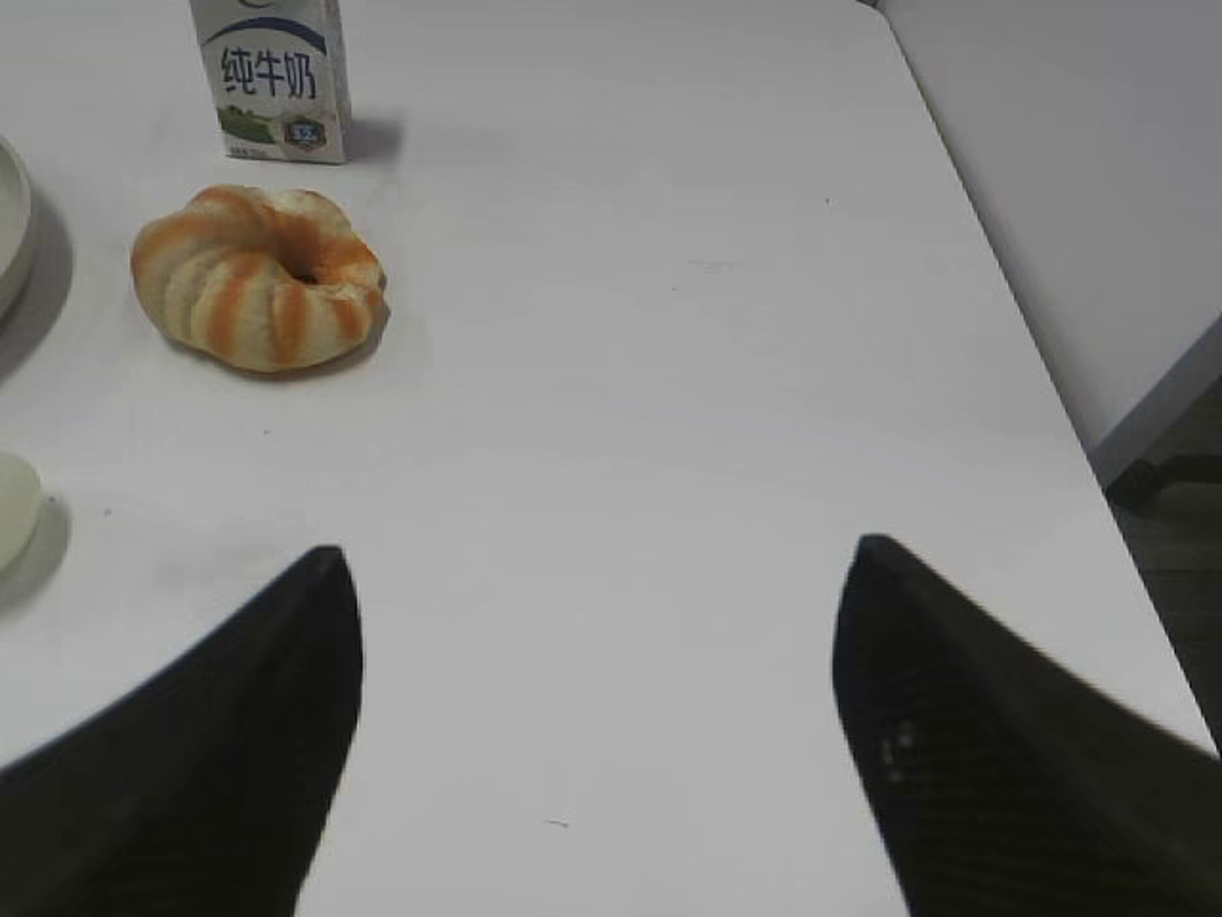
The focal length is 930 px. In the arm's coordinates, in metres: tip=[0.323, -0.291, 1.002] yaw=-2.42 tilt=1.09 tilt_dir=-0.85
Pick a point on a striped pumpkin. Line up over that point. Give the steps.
Striped pumpkin: pixel (258, 276)
Going straight down, the gripper lands: below the image
Offset right in the image ≈ -0.140 m
Offset up in the image ≈ 0.239 m
Image right, in the arm's axes = (cos(yaw), sin(yaw)) = (cos(-2.42), sin(-2.42)) = (-0.751, -0.661)
Image up, in the arm's axes = (-sin(yaw), cos(yaw)) = (0.661, -0.751)
Move = offset right * image right + offset up * image up = -0.140 * (-0.751, -0.661) + 0.239 * (0.661, -0.751) = (0.263, -0.087) m
Goal = tip + move = (0.323, -0.291) + (0.263, -0.087) = (0.586, -0.378) m
Length of the move = sqrt(0.263^2 + (-0.087)^2) = 0.277 m
Lined up to begin with (within 0.02 m)? 0.277 >= 0.02, so no
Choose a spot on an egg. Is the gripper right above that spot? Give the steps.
Egg: pixel (18, 509)
Going straight down, the gripper lands: below the image
Offset right in the image ≈ -0.206 m
Offset up in the image ≈ 0.133 m
Image right, in the arm's axes = (cos(yaw), sin(yaw)) = (cos(-2.42), sin(-2.42)) = (-0.751, -0.661)
Image up, in the arm's axes = (-sin(yaw), cos(yaw)) = (0.661, -0.751)
Move = offset right * image right + offset up * image up = -0.206 * (-0.751, -0.661) + 0.133 * (0.661, -0.751) = (0.243, 0.036) m
Goal = tip + move = (0.323, -0.291) + (0.243, 0.036) = (0.566, -0.255) m
Length of the move = sqrt(0.243^2 + 0.036^2) = 0.246 m
Lined up (within 0.02 m)? 0.246 >= 0.02, so no
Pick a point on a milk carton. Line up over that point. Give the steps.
Milk carton: pixel (272, 79)
Going straight down, the gripper lands: below the image
Offset right in the image ≈ -0.159 m
Offset up in the image ≈ 0.375 m
Image right, in the arm's axes = (cos(yaw), sin(yaw)) = (cos(-2.42), sin(-2.42)) = (-0.751, -0.661)
Image up, in the arm's axes = (-sin(yaw), cos(yaw)) = (0.661, -0.751)
Move = offset right * image right + offset up * image up = -0.159 * (-0.751, -0.661) + 0.375 * (0.661, -0.751) = (0.367, -0.177) m
Goal = tip + move = (0.323, -0.291) + (0.367, -0.177) = (0.690, -0.468) m
Length of the move = sqrt(0.367^2 + (-0.177)^2) = 0.407 m
Lined up to begin with (within 0.02 m)? 0.407 >= 0.02, so no
